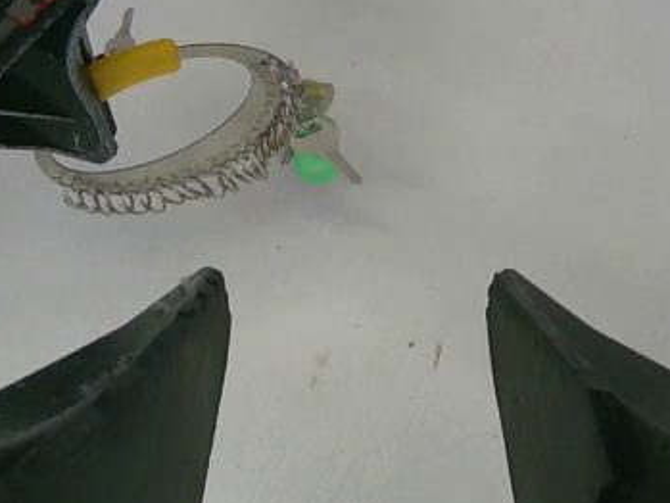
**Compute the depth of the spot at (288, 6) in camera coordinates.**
Around 56.9 centimetres

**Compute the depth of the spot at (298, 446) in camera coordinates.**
Around 42.9 centimetres

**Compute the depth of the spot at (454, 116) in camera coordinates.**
Around 48.4 centimetres

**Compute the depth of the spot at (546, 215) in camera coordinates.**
Around 43.7 centimetres

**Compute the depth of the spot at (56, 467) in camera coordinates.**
Around 6.9 centimetres

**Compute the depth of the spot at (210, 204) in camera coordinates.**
Around 51.5 centimetres

